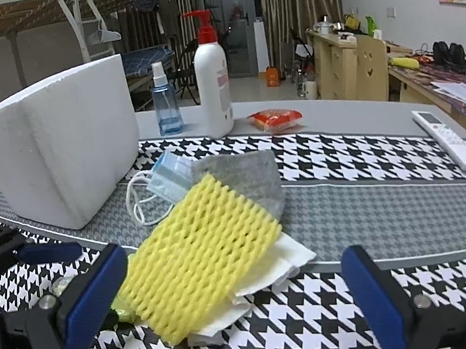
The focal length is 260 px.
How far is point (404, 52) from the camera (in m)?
1.379
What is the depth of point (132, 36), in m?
3.443
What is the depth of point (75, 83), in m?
0.226
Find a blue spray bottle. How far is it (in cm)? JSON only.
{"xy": [166, 100], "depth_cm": 41.5}
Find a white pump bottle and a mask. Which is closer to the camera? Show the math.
White pump bottle: at (212, 87), depth ≈ 36.0 cm
Mask: at (166, 180), depth ≈ 21.0 cm
Comparison: 21.0 < 36.0
Answer: mask
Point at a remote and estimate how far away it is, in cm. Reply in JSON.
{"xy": [445, 138], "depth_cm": 29.5}
